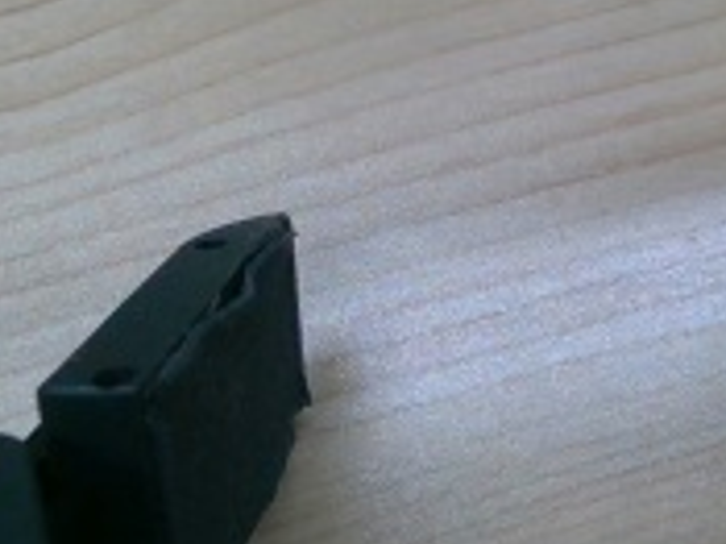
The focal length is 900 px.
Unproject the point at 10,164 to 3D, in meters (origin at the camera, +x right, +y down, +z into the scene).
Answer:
(-0.047, -0.015, 0.129)

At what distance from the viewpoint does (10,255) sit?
0.123 metres

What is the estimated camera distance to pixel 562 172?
0.385ft

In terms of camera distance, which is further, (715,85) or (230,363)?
(715,85)

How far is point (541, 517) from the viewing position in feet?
0.323

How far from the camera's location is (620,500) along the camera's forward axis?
0.321ft

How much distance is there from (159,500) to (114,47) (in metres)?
0.088

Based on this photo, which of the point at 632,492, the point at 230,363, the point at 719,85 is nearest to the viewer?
the point at 230,363

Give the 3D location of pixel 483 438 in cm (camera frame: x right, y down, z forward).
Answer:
(1.4, 1.9, 10.3)

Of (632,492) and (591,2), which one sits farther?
(591,2)

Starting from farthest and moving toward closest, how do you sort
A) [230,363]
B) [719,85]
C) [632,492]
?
[719,85]
[632,492]
[230,363]

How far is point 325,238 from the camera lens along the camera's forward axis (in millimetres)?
118

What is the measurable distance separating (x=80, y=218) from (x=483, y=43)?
60mm

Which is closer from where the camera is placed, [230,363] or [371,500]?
[230,363]

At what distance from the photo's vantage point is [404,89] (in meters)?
0.126

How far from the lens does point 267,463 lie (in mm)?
84

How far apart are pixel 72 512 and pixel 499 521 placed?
48mm

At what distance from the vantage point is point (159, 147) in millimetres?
127

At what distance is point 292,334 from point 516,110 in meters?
0.052

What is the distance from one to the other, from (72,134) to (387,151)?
4.4cm

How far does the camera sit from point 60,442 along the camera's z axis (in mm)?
66

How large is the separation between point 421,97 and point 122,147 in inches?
1.62

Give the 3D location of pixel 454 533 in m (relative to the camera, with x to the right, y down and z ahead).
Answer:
(0.010, 0.028, 0.099)
